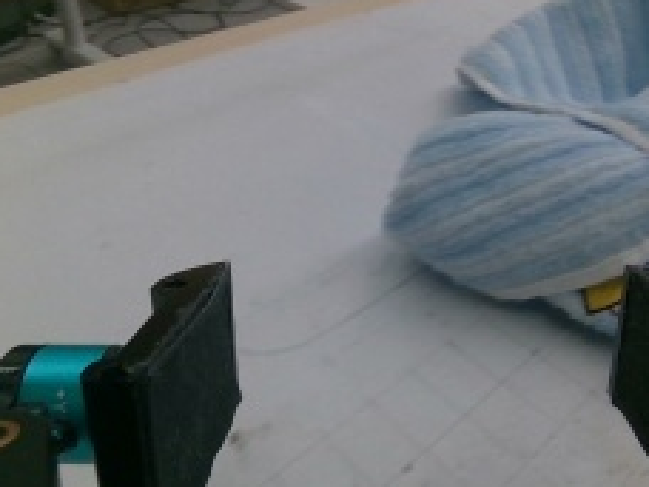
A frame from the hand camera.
Looking through the camera, the point at (417,223) is about 224 millimetres away.
The point at (391,78) is at a depth of 392 millimetres.
Seen from the camera, the towel at (599,177) lies at a depth of 204 millimetres.
The depth of the point at (24,240) is 261 millimetres.
Of the point at (246,420) and the point at (38,132), the one farther from the camera is the point at (38,132).
In camera coordinates, the point at (636,89) has a depth of 337 millimetres.
The range from the camera to the point at (55,291) is 237 millimetres.
